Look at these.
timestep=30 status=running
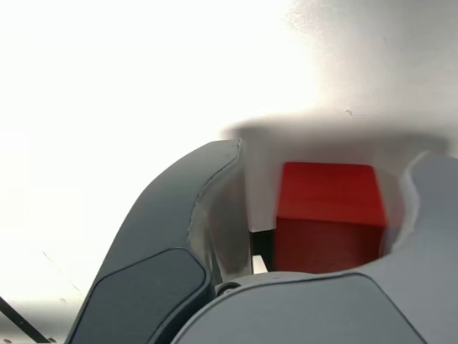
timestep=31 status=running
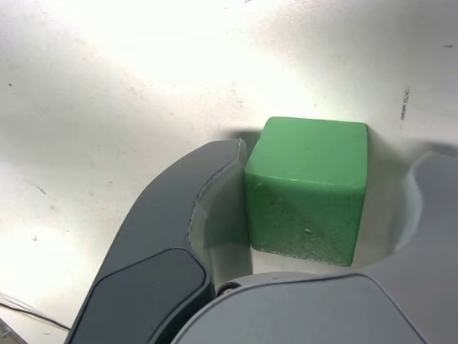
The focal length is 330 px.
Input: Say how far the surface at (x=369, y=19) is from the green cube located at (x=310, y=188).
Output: I get 5.8 cm.
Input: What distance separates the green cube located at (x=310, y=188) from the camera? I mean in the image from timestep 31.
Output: That's 10.3 cm.
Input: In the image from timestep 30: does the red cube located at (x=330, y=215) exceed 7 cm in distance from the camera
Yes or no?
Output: Yes.
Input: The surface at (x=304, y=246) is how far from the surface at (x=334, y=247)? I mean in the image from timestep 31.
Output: About 1.1 cm, straight-line.
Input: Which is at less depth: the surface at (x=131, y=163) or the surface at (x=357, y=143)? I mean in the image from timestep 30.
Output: The surface at (x=357, y=143) sits closer.
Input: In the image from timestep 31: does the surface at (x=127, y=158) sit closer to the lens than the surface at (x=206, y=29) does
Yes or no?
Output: No.
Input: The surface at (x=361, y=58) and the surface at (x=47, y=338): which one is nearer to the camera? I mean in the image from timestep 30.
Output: The surface at (x=361, y=58) is in front.
